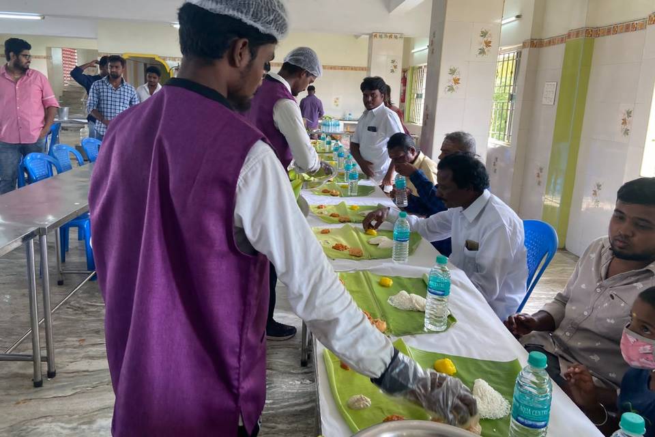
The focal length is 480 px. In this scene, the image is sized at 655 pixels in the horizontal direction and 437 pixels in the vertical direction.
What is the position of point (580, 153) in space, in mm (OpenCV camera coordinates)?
(2426, -617, 4551)

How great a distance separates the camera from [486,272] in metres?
2.04

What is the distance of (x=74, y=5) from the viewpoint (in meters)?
7.15

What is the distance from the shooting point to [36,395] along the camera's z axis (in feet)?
7.55

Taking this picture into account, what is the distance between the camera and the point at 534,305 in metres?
3.47

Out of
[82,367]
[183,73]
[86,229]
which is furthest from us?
[86,229]

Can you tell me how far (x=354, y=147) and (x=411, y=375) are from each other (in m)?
4.12

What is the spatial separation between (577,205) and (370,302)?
3685 mm

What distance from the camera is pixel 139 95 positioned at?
7.05 m

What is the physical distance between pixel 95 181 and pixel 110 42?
1025cm

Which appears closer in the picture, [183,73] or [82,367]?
[183,73]

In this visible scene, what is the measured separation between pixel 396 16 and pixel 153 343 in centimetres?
762

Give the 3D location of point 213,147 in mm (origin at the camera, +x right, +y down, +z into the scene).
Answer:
(-200, -123, 831)

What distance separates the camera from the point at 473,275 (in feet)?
6.76

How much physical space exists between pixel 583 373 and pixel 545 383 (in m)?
0.37

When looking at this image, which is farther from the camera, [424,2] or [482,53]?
[424,2]

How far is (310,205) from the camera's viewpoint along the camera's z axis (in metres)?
3.00

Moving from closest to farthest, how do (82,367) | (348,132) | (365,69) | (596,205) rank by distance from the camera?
(82,367), (596,205), (348,132), (365,69)

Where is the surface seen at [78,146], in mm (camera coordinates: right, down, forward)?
(-4117, -1192, 7871)

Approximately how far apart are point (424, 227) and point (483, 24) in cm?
275

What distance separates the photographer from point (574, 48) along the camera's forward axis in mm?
4441

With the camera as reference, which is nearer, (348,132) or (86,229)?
(86,229)

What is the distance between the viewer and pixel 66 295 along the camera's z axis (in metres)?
3.24
